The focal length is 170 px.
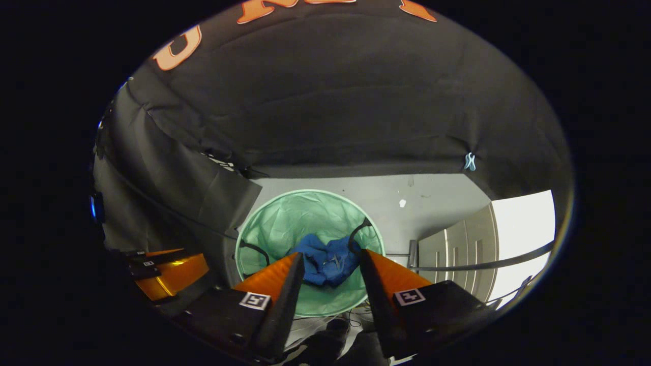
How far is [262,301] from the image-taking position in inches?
2.60

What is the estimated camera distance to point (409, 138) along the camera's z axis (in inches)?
28.41

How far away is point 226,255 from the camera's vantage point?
0.87 meters

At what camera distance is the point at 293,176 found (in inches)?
48.12

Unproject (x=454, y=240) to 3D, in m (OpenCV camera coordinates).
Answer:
(0.424, 0.198, 0.388)

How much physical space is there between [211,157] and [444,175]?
5.219 feet

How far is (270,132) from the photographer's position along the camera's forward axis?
0.73m

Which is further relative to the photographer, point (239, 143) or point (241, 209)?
point (241, 209)

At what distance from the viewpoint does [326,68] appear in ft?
1.32

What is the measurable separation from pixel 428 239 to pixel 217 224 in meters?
1.28

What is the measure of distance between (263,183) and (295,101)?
38.07 inches

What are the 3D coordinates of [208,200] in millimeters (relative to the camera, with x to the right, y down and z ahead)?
(-763, 98, 855)

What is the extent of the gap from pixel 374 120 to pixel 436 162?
60.8 cm

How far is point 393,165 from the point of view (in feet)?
3.29

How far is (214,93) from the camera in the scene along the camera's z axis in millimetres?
430

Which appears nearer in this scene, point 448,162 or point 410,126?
point 410,126

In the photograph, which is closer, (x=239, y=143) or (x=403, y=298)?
(x=403, y=298)
